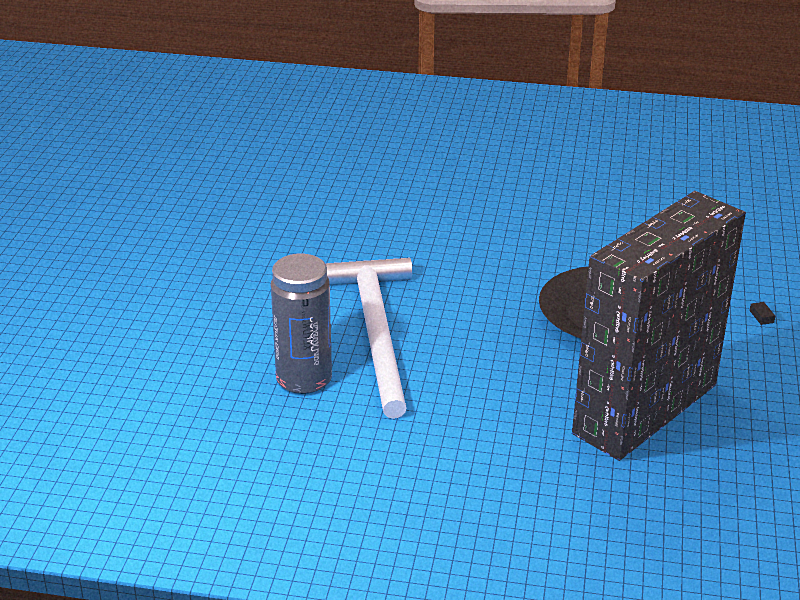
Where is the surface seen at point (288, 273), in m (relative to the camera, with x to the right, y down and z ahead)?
(-0.115, -0.027, 1.410)

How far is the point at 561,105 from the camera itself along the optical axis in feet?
6.785

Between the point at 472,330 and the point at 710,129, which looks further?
the point at 710,129

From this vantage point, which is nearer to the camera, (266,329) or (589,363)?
(589,363)

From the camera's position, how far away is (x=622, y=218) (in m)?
1.794

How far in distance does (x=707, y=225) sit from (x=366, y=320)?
1.371ft

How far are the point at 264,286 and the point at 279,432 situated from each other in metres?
0.277

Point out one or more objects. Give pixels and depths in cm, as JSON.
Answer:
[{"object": "box", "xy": [655, 322], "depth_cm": 132.5}, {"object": "hammer", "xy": [377, 320], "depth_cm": 155.4}]

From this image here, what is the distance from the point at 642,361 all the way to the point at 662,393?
8.1cm

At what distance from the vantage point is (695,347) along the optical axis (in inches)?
55.83

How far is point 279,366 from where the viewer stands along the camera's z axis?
1.470 metres

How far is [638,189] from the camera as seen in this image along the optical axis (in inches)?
73.14

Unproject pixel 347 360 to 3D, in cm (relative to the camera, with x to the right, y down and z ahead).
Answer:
(-5.9, 6.8, 153.4)

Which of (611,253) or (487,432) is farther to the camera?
(487,432)

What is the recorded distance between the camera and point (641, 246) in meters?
1.318

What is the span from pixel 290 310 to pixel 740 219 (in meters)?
0.467

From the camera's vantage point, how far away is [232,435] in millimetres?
1425

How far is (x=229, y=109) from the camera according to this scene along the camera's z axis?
2.050m
